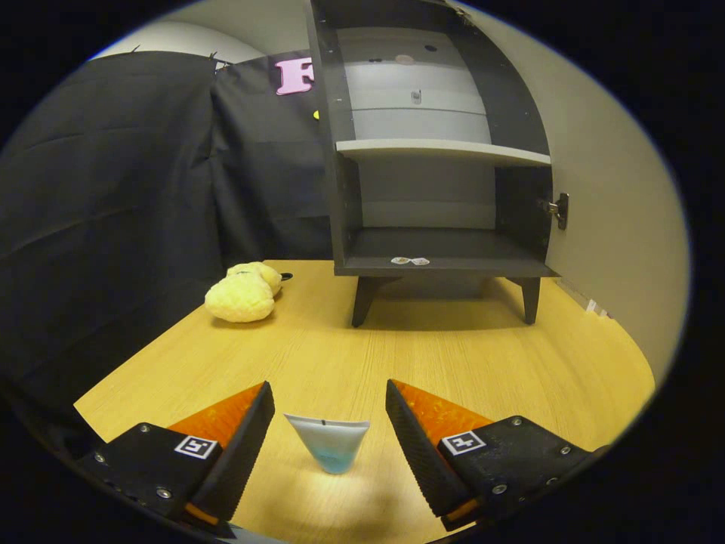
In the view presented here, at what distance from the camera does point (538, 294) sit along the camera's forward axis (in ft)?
1.096

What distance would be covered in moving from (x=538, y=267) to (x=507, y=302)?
0.495ft

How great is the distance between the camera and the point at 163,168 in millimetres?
577

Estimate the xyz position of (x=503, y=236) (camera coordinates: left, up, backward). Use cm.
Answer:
(-30.9, 8.9, -47.4)

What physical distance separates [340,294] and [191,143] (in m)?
0.882

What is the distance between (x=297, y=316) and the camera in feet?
1.449

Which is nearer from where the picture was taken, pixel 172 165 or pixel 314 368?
pixel 314 368

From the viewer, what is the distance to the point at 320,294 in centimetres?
53.2

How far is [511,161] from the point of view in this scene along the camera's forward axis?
1.034ft

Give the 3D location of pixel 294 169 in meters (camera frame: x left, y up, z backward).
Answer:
(0.231, 0.420, -0.786)

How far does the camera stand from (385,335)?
369 millimetres

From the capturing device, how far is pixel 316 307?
0.474m

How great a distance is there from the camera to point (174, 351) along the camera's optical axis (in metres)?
0.313

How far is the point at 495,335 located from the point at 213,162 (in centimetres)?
108.4

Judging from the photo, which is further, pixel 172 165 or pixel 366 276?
pixel 172 165

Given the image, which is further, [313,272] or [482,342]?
[313,272]

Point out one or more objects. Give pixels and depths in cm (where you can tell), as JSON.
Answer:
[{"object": "hinge", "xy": [558, 209]}, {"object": "yellow plush toy", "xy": [242, 293], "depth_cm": 39.2}, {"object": "small pale tube", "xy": [328, 442], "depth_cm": 11.8}, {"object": "dark cabinet", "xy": [439, 159]}, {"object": "wooden table", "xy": [446, 363], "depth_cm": 29.5}, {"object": "dark bottom shelf", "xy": [439, 253], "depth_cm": 39.2}]

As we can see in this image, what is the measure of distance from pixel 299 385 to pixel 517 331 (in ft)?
1.136
